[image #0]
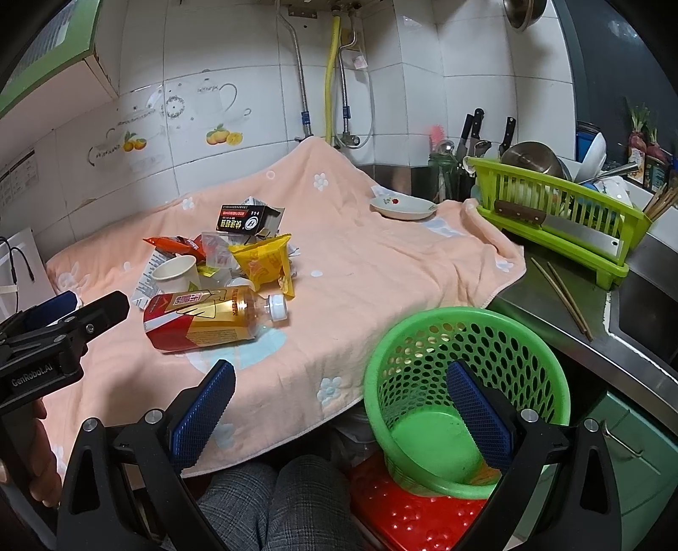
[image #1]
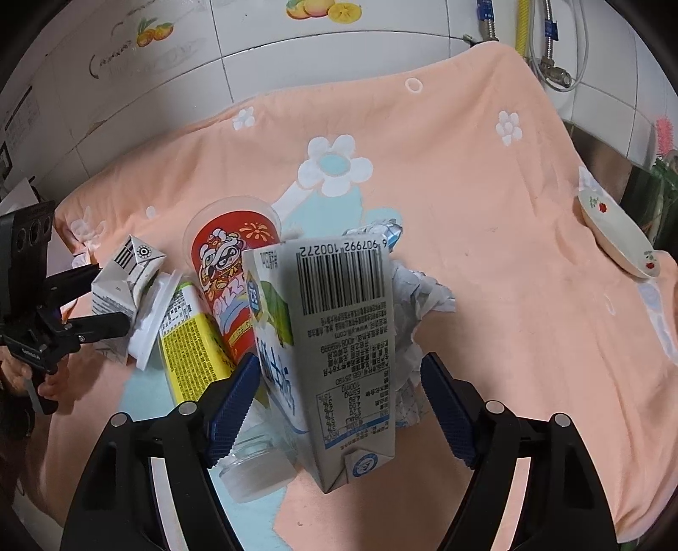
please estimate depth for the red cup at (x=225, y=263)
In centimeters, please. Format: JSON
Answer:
{"answer_cm": 15.9}
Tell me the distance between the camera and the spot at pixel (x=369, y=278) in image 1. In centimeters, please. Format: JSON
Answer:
{"answer_cm": 8.7}
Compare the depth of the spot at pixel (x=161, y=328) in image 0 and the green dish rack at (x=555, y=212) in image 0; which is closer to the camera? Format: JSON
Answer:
{"answer": "spot at pixel (x=161, y=328) in image 0"}
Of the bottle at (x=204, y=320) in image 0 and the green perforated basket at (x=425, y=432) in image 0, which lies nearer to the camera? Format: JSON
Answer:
{"answer": "bottle"}
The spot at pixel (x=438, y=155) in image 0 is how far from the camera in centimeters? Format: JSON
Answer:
{"answer_cm": 66.8}
